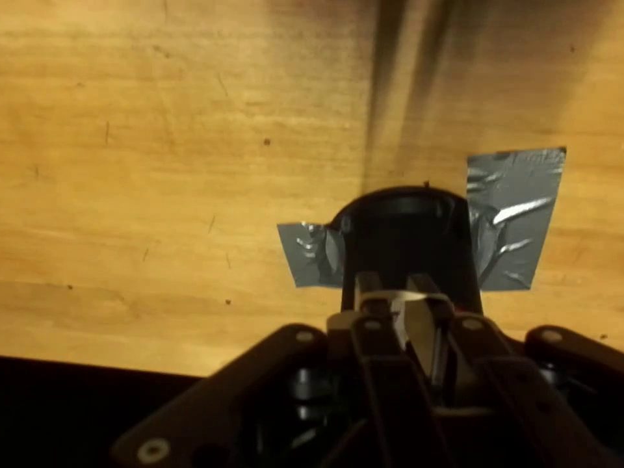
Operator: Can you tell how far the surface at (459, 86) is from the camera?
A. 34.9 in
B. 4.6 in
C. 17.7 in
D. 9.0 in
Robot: D. 9.0 in
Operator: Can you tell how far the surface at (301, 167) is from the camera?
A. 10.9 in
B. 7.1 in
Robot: A. 10.9 in
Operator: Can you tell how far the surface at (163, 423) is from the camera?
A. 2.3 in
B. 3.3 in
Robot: B. 3.3 in
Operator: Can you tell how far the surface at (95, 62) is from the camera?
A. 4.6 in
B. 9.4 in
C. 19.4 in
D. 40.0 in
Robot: B. 9.4 in
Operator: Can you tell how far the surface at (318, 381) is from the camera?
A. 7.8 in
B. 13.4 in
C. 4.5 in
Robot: C. 4.5 in
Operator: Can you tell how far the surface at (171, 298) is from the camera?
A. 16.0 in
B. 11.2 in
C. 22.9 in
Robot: A. 16.0 in
